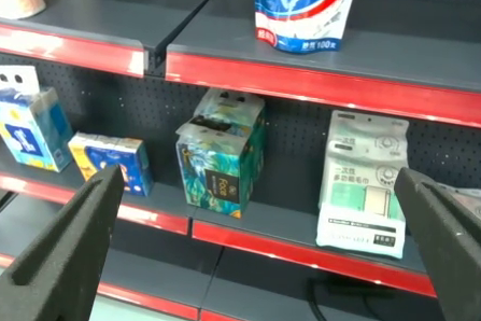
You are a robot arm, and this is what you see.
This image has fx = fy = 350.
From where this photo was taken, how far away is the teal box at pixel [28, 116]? The depth is 75.3 cm.
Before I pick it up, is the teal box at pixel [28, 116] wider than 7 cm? yes
